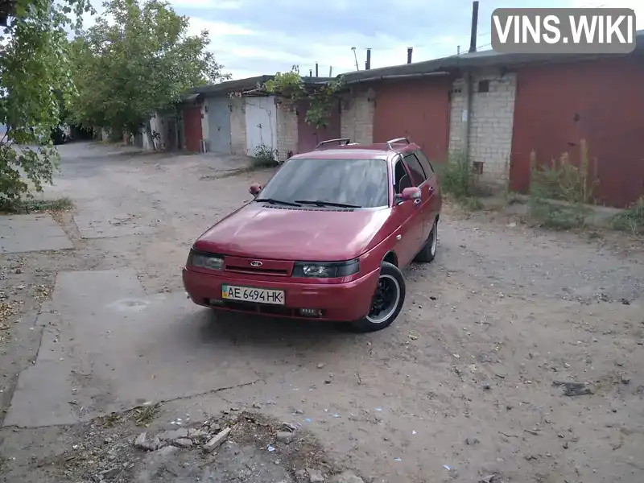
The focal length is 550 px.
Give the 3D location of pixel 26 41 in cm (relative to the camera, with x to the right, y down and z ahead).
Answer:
(-437, -295, 806)

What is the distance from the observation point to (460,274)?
6512 mm

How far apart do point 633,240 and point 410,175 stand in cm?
375

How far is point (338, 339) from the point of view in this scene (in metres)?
4.62

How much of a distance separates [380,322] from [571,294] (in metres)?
2.35

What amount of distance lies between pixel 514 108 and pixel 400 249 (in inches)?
269

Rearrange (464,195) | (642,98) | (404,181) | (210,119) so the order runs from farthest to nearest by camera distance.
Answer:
(210,119) > (464,195) > (642,98) > (404,181)

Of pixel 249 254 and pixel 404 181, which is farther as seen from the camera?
pixel 404 181

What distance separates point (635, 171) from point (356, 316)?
6809mm

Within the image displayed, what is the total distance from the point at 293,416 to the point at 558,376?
78.4 inches

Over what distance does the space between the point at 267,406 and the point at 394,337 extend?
58.0 inches

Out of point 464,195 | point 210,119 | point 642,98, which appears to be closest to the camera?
point 642,98

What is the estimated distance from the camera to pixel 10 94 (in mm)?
8664

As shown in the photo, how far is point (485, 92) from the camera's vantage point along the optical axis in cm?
1131

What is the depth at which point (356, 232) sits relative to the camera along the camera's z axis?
4.58m

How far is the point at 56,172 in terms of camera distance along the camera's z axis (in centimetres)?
1933

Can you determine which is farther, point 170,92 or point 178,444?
point 170,92

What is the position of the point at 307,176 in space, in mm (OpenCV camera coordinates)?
(-155, -672, 5664)

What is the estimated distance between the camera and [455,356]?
14.3ft

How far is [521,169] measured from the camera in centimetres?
1084

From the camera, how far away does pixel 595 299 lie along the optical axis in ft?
18.3

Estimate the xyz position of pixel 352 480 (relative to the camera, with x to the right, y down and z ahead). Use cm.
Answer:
(16, 125, 284)

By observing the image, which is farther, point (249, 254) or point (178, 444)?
point (249, 254)
